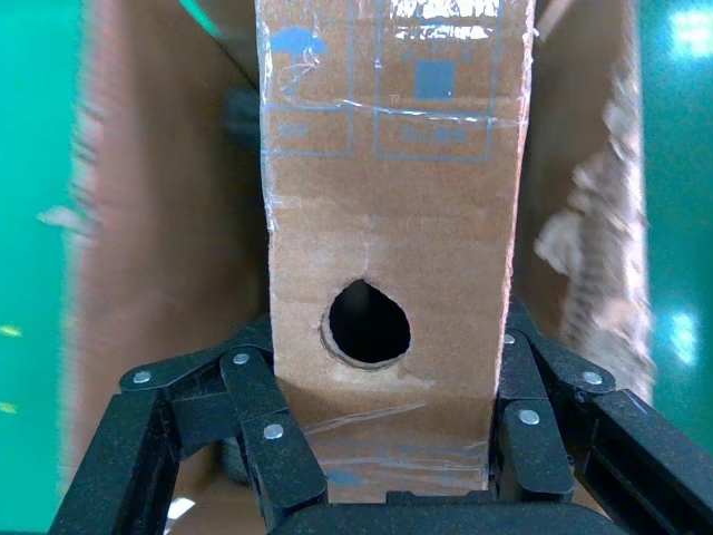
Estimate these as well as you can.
Seen from the camera, the surface at column 21, row 75 lies at a depth of 471 mm.
The segment joining the surface at column 652, row 328 and the surface at column 671, row 213 has a length of 106 mm.
The surface at column 671, row 213 appears at a camera distance of 424 mm.
Seen from the camera, the surface at column 710, row 44 lies at a depth of 412 mm.
Measured in 3D, the distance from the surface at column 710, row 44 to the surface at column 21, row 75 is 630 mm.
The camera sees the surface at column 57, row 23 at a depth of 465 mm.
